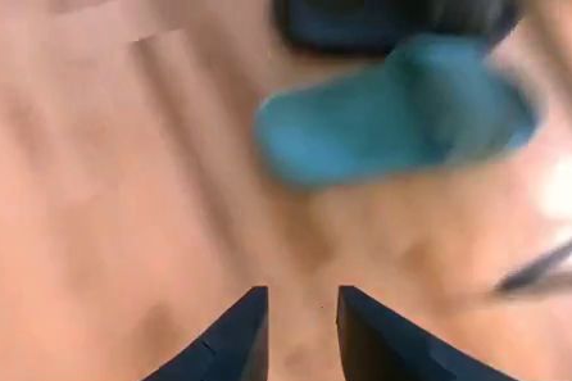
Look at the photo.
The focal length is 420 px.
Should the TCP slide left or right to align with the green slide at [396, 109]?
Right
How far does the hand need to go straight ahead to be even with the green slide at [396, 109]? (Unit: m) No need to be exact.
Roughly 0.27 m
